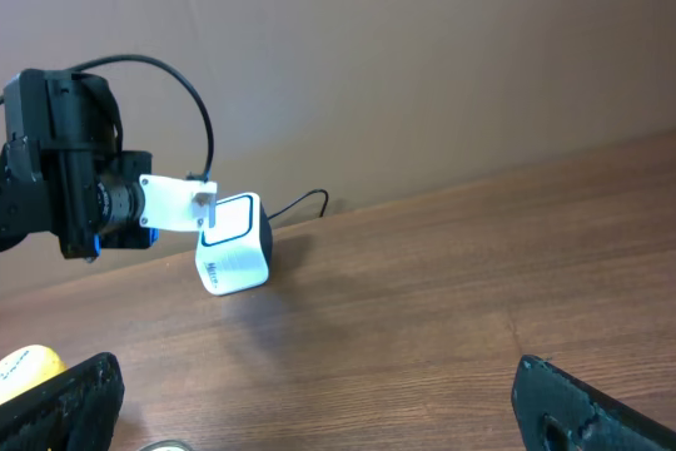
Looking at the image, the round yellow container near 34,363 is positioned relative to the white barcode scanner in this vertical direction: down.
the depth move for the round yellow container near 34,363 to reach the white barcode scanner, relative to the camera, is farther
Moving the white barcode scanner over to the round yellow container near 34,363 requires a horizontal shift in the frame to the left.
